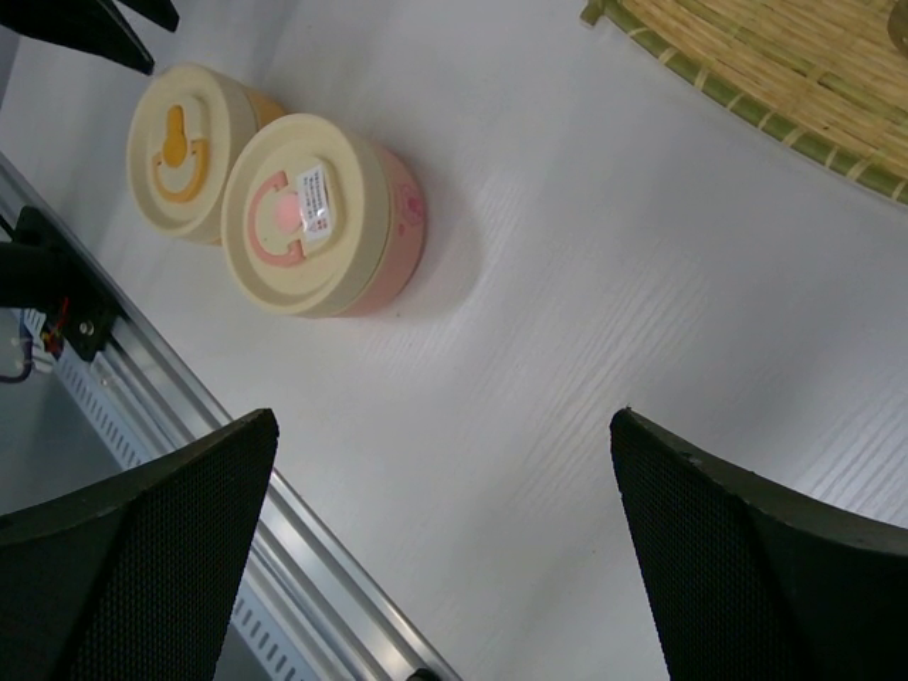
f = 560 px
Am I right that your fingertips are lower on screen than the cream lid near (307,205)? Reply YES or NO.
YES
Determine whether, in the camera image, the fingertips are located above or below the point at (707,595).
above
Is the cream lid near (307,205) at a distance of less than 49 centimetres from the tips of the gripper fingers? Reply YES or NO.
YES
